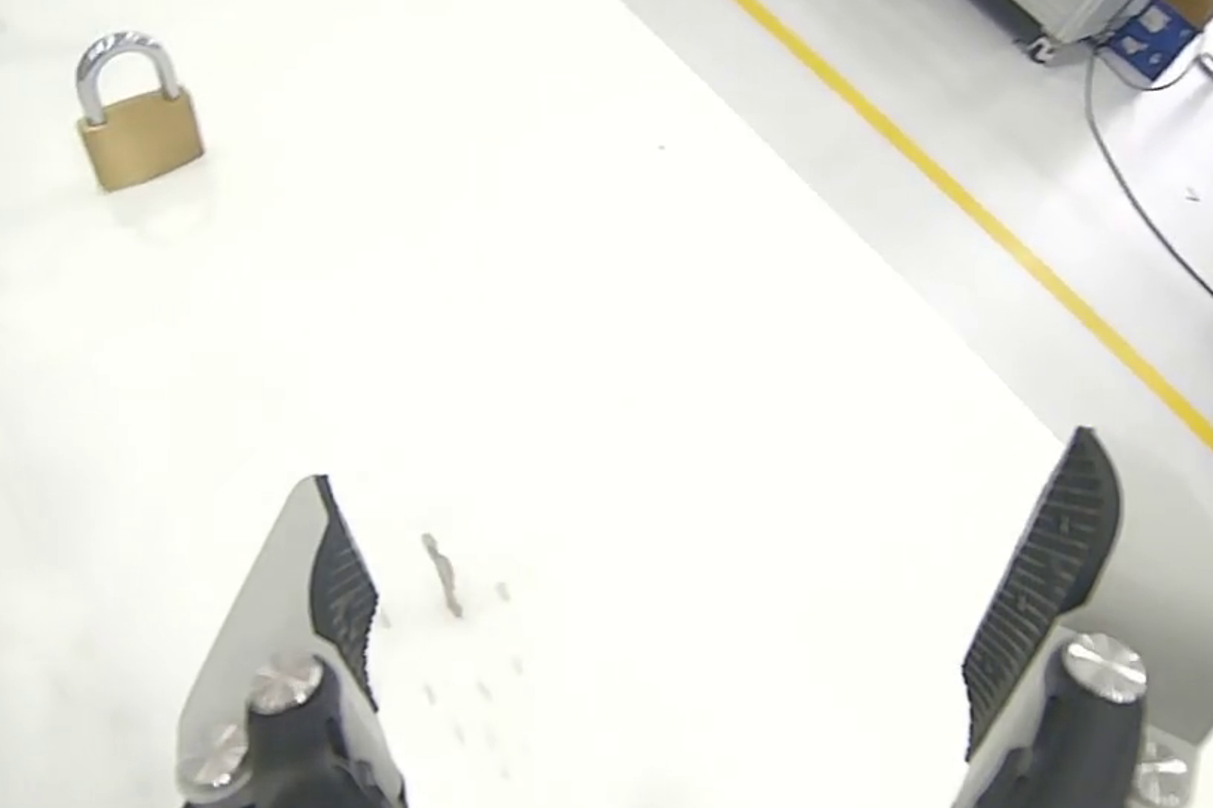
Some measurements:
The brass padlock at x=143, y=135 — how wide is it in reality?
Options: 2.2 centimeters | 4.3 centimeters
4.3 centimeters
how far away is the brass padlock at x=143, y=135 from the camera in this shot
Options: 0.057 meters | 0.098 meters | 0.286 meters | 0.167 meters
0.286 meters
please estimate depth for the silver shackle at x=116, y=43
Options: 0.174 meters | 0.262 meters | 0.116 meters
0.262 meters
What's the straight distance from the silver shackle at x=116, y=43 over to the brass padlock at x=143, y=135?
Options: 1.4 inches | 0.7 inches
1.4 inches
